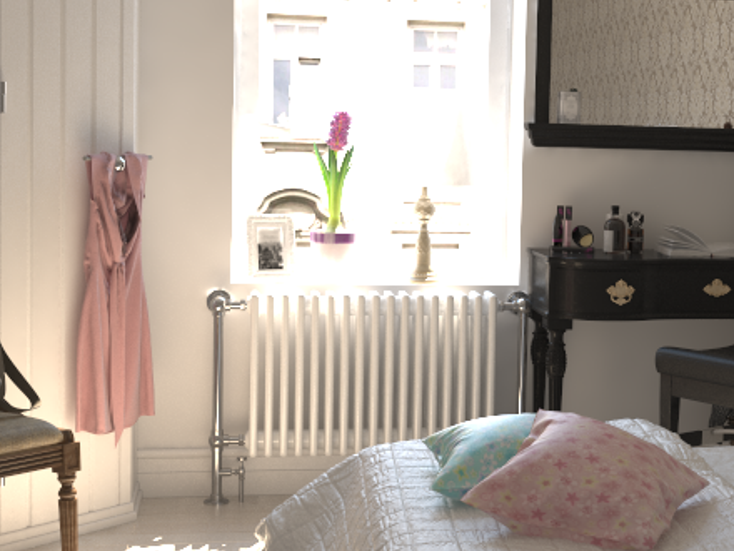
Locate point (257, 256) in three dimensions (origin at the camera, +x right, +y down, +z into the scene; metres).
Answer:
(-0.35, -0.06, 4.90)

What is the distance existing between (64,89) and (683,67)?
2024mm

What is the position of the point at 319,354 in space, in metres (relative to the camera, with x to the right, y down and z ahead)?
(-0.15, 0.26, 4.91)

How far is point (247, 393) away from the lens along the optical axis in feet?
16.1

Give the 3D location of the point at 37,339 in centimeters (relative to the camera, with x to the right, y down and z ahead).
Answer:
(-92, 18, 431)

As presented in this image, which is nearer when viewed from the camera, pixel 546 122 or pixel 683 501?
pixel 683 501

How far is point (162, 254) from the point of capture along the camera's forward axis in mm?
4835

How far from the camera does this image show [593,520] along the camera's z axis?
99.3 inches

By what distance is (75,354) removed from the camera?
4.41 metres

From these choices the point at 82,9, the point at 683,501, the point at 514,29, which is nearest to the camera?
the point at 683,501

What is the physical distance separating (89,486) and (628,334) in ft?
5.98

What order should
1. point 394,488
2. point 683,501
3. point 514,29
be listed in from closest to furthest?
point 683,501 < point 394,488 < point 514,29

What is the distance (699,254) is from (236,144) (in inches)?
63.4

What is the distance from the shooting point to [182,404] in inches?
192

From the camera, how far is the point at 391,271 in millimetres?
5171

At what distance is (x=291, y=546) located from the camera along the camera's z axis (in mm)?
3233

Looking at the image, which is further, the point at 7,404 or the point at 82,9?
the point at 82,9

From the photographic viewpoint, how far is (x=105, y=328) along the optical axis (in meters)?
4.41

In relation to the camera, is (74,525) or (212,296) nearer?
(74,525)

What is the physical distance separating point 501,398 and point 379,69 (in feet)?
3.94

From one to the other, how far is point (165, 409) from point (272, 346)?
43 centimetres

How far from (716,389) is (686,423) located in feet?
3.13

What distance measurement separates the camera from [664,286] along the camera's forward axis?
458cm
